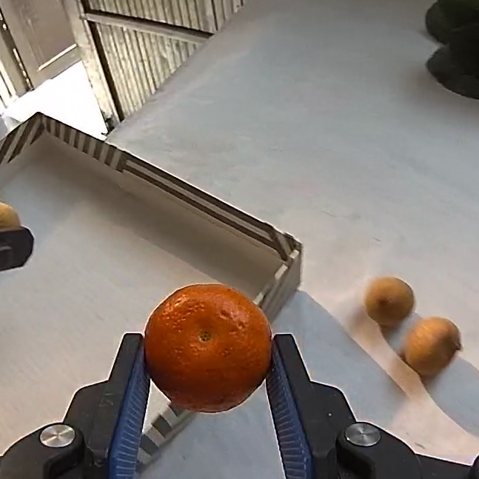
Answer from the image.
Input: Give your best guess for how wide the round orange mandarin is. Use millimetres. Roughly is fine. Don't use digits.
Output: thirty-one millimetres
